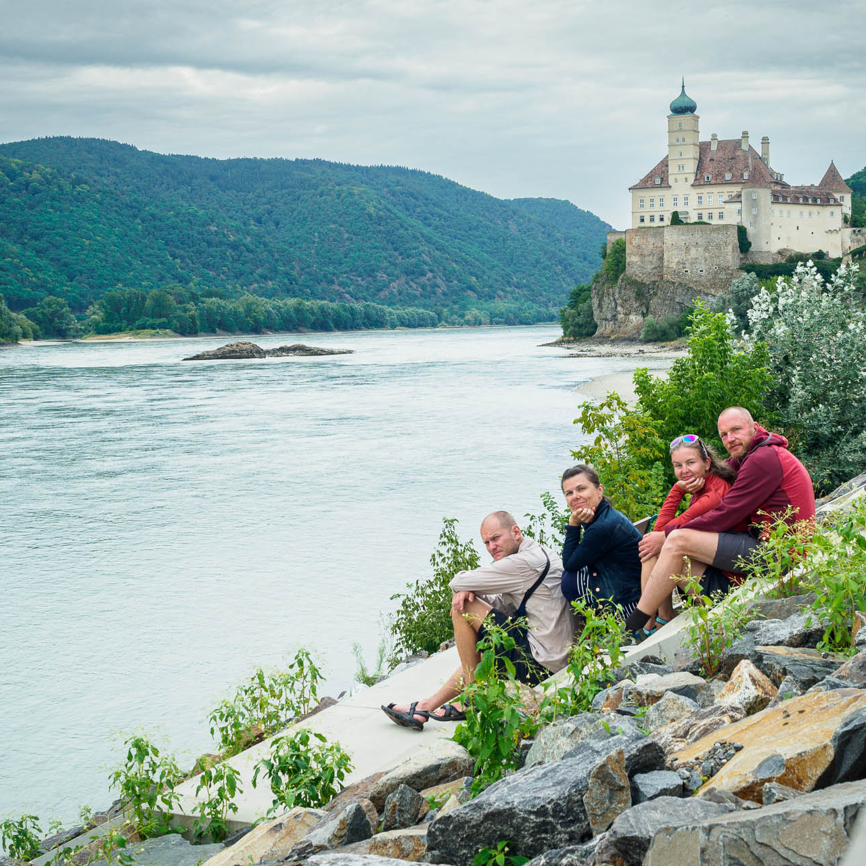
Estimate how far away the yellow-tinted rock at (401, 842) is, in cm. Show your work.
Edges: (369, 843), (426, 844)
Real span ~ 18.6 cm
Span in the image = sqrt((426 - 369)**2 + (844 - 843)**2) = 57 px
Focal length ~ 1070 px
Depth = focal length * real span / span in the image = 1070 * 18.6 / 57 = 349.2 cm
